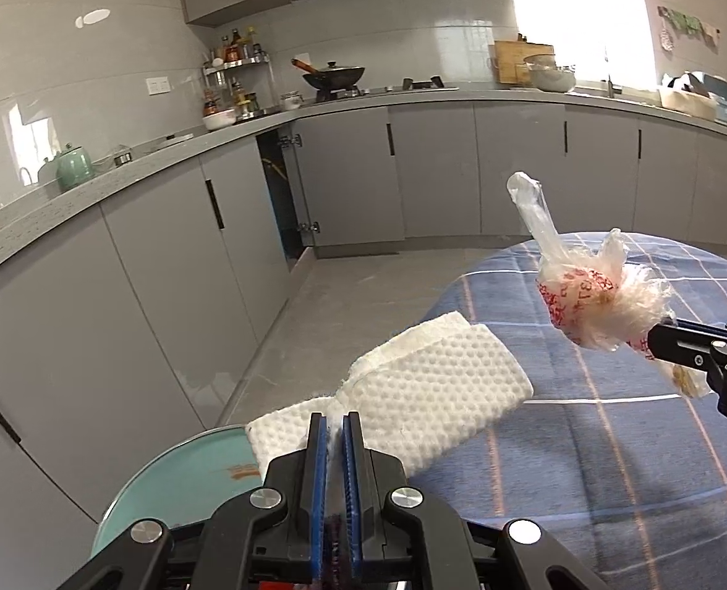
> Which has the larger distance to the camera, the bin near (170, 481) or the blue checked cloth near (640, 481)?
bin
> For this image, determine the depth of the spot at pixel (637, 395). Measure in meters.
0.232
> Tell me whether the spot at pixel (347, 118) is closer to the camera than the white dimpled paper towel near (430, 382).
no
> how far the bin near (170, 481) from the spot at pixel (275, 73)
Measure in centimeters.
233.2
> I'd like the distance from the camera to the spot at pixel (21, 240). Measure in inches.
15.6
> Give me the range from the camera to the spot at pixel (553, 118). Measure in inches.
57.0
